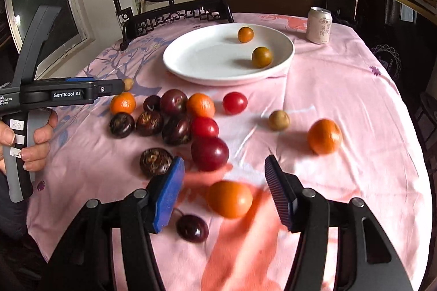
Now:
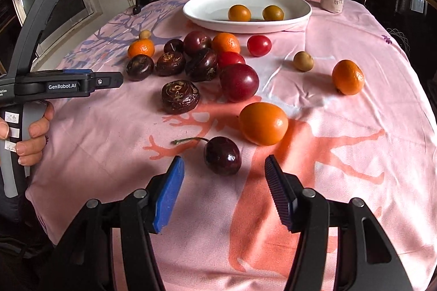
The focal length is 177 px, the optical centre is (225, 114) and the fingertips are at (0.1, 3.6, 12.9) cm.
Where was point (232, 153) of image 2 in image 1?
[198, 228]
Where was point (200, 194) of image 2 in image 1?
[176, 255]
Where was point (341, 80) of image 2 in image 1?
[316, 142]
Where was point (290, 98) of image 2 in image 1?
[261, 164]
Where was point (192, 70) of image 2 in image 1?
[168, 137]
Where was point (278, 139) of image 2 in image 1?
[242, 213]
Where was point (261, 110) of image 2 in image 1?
[226, 189]
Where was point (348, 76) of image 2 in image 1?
[323, 138]
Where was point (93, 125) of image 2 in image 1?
[84, 181]
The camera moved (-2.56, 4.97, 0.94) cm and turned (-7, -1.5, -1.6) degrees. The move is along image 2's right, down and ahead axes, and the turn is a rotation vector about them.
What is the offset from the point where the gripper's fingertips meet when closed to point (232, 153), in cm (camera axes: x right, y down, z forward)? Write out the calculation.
In image 1: (198, 228)
Lens distortion: too large to triangulate
Depth by eye ≈ 12.0 cm
Right of the camera = (x - centre x) × depth / focal length = (232 - 225) × 12.0 / 177 = 0.5 cm
Down from the camera = (y - centre y) × depth / focal length = (153 - 114) × 12.0 / 177 = 2.6 cm
Offset = (right, down, depth) - fingertips = (0.5, 2.6, 12.0) - (0.1, 3.6, 12.9) = (0.4, -1.0, -0.9) cm
Is that point where the fingertips would close? maybe
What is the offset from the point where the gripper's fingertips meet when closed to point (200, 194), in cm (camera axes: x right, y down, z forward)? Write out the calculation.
In image 1: (176, 255)
Lens distortion: too large to triangulate
Depth by eye ≈ 12.5 cm
Right of the camera ≈ -1.9 cm
Down from the camera ≈ 6.1 cm
Offset = (right, down, depth) - fingertips = (-1.9, 6.1, 12.5) - (0.1, 3.6, 12.9) = (-2.0, 2.5, -0.4) cm
Is that point where the fingertips would close? no
